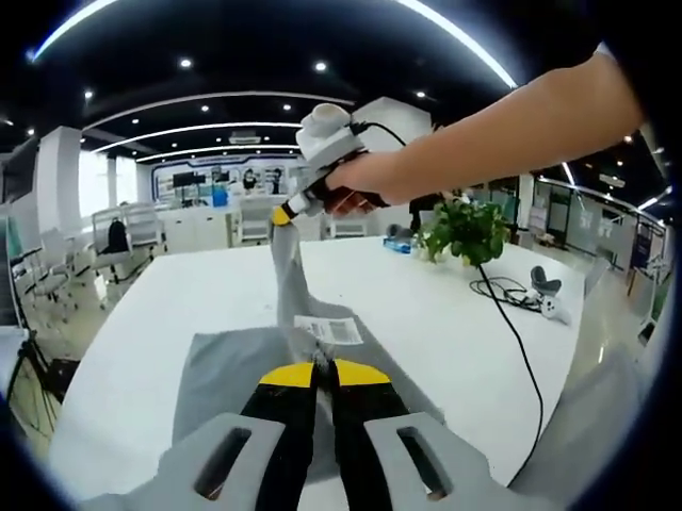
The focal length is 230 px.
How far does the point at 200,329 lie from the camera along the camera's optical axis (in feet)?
1.398

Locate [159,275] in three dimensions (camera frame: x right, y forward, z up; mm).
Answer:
(-664, 666, -57)

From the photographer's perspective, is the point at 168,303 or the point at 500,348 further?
the point at 168,303

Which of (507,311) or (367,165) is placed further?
(507,311)

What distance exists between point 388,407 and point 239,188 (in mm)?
3532

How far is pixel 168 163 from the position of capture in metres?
4.735

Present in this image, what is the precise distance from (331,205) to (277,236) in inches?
3.84

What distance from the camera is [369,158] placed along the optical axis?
237 mm

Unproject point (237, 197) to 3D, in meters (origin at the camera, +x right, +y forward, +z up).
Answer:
(-1.301, 2.742, 0.837)

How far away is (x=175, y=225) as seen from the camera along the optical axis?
7.198ft

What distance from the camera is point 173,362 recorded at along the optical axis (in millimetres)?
312

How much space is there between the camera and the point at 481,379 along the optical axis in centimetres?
30.6

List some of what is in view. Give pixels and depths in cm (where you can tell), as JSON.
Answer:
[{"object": "grey towel", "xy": [229, 367], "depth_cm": 33.6}, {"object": "black cable", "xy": [509, 324]}, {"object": "potted plant", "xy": [469, 229], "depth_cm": 71.6}, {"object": "white label", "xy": [328, 331]}, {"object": "white table", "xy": [448, 331], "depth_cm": 46.3}]

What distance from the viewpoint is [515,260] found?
1.031 metres

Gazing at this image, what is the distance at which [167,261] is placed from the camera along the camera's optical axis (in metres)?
0.812

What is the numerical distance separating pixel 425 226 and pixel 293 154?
5.963 m

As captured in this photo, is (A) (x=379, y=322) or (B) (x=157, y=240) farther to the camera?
(B) (x=157, y=240)

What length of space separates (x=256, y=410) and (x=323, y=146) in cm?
27.5
